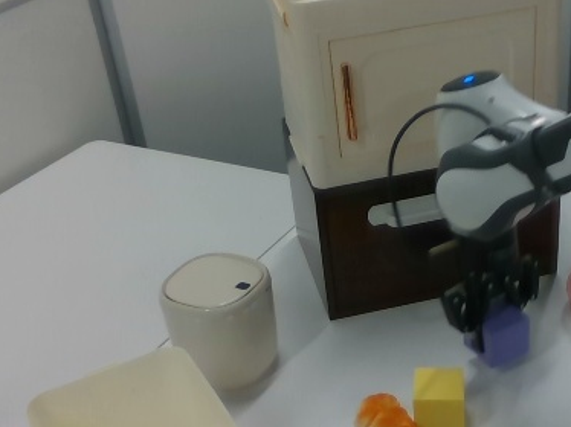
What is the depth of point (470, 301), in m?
1.160
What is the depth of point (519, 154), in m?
0.862
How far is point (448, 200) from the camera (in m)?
0.933
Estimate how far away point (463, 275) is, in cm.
112.6
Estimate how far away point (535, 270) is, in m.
1.162
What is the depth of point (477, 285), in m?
1.126
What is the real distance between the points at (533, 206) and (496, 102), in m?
0.124
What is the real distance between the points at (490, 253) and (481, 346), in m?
0.141
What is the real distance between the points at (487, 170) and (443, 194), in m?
0.061
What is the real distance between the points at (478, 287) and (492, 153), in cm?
27.0
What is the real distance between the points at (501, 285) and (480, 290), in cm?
3.2
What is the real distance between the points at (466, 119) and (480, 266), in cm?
18.7
